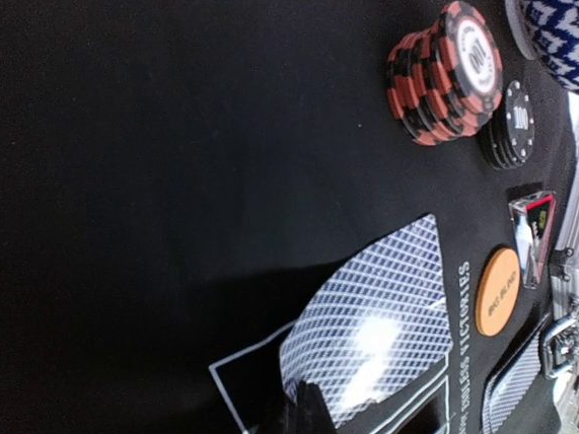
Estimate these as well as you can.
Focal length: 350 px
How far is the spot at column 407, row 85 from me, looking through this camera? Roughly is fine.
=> 10 cm
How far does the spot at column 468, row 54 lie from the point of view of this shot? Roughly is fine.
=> 9 cm
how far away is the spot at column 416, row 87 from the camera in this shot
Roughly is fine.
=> 10 cm
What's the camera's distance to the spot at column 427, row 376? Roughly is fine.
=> 13 cm
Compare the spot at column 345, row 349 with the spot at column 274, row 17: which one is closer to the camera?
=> the spot at column 274, row 17
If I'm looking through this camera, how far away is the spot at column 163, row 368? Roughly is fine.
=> 7 cm
